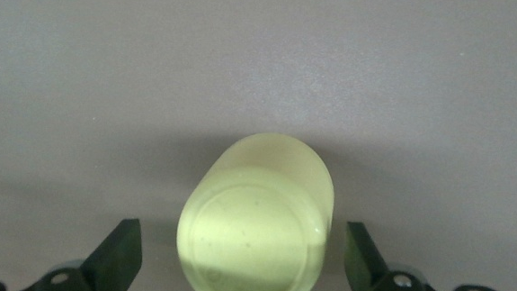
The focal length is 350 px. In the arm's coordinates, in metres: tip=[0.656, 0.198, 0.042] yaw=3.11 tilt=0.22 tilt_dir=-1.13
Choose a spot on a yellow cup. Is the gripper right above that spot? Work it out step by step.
Yellow cup: at (254, 229)
Going straight down, the gripper lands at: (246, 231)
Offset right in the image ≈ 0.010 m
Offset up in the image ≈ 0.012 m
Image right, in the arm's axes = (cos(yaw), sin(yaw)) = (cos(3.11), sin(3.11)) = (-1.000, 0.032)
Image up, in the arm's axes = (-sin(yaw), cos(yaw)) = (-0.032, -1.000)
Move = offset right · image right + offset up · image up = 0.010 · (-1.000, 0.032) + 0.012 · (-0.032, -1.000) = (-0.010, -0.012) m
New position = tip + move = (0.656, 0.198) + (-0.010, -0.012) = (0.646, 0.186) m
Length of the move = √((-0.010)² + (-0.012)²) = 0.016 m
Lined up (within 0.02 m)? 0.016 < 0.02, so yes
